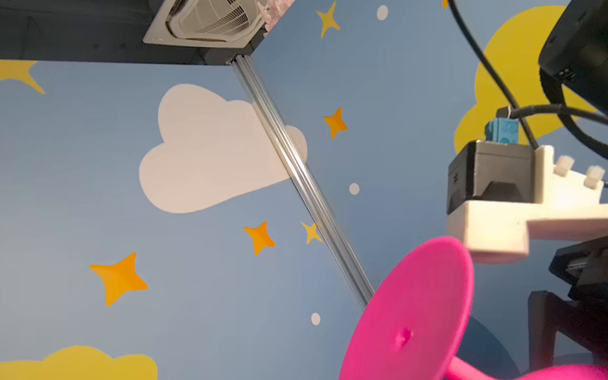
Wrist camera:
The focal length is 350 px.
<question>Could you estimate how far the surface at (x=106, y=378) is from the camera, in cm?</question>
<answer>Approximately 45.3 cm.</answer>
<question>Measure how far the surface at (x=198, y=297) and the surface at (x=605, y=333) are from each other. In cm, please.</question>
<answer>~53.8 cm</answer>
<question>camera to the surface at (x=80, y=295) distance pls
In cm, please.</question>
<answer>The surface at (x=80, y=295) sits about 48.1 cm away.</answer>
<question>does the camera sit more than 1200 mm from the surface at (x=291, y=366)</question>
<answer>Nope.</answer>
